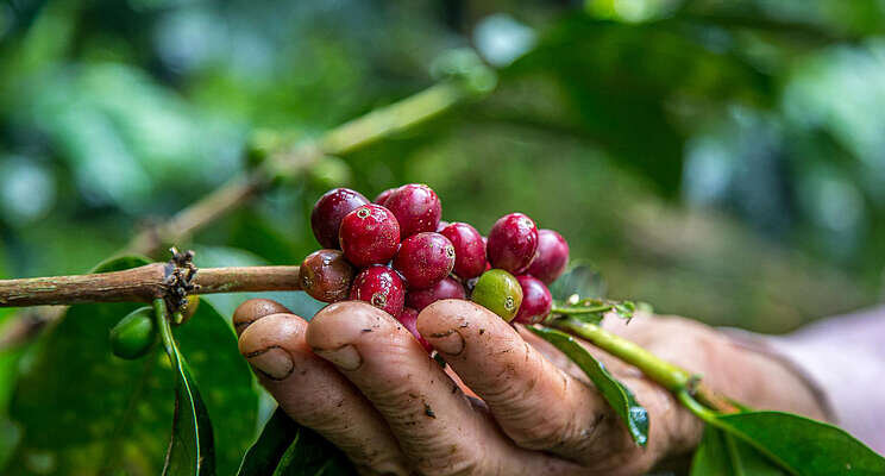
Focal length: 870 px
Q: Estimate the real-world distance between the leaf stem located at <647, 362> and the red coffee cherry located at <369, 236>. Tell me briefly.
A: Roughly 9.9 cm.
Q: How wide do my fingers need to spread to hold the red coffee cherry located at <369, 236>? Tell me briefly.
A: I'd say 1.4 cm.
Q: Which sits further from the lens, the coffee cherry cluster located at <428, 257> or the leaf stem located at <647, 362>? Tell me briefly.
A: Looks like the leaf stem.
